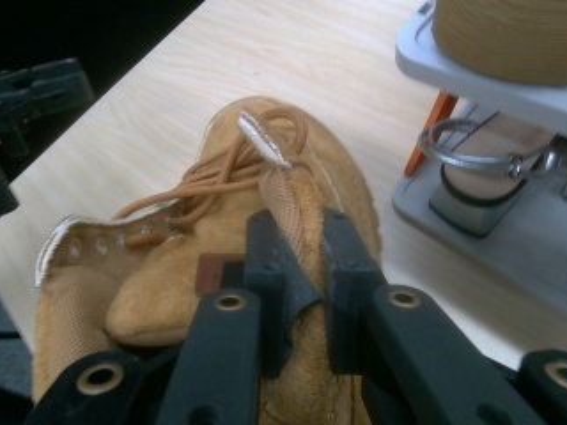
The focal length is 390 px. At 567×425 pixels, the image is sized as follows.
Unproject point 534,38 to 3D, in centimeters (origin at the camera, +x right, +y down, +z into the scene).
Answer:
(9.7, -6.8, 15.5)

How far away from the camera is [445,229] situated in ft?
1.047

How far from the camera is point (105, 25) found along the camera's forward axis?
1.019 m

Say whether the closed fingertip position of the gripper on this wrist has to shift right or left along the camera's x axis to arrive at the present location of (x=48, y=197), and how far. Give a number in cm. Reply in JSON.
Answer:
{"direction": "left", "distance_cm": 29.9}

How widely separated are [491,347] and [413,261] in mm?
81

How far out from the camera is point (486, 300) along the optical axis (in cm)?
29.8

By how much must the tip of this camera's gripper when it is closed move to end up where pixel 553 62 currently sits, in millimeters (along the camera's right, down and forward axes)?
(106, -66, 47)

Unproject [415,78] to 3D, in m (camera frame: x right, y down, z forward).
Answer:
(0.068, -0.069, 0.203)

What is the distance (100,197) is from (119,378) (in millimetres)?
437

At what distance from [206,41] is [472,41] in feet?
1.452

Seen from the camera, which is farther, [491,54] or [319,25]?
[319,25]

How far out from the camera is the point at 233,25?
0.534 m

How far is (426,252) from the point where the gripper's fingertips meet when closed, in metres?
0.243

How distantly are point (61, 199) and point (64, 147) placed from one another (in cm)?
8.9

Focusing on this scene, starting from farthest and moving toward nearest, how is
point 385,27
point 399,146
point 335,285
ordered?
point 385,27 → point 399,146 → point 335,285

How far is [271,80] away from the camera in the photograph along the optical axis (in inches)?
18.18

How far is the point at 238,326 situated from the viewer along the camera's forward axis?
6.3 cm

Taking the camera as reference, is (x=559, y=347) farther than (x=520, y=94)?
Yes

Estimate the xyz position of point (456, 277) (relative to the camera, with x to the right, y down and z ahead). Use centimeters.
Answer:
(13.5, 5.1, 31.0)

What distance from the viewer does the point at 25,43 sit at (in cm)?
92.9

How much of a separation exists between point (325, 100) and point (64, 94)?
0.259m

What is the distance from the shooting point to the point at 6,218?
0.470 m

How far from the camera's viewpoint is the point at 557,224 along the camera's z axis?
11.82 inches

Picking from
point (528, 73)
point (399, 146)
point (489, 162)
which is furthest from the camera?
point (399, 146)

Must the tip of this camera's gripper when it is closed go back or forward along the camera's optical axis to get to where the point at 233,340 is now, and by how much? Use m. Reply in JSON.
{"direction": "back", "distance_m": 0.053}

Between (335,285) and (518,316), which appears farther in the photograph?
(518,316)

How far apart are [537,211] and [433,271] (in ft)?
0.298
